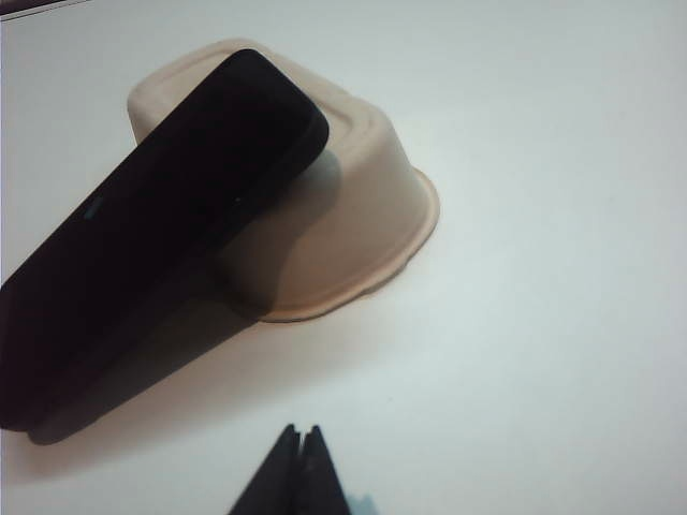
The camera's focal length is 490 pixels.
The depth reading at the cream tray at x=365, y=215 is 20cm.
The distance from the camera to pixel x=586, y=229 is 21cm.
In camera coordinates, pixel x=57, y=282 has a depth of 19cm.
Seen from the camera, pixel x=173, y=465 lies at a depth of 17cm.
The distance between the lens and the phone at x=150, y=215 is 18cm.
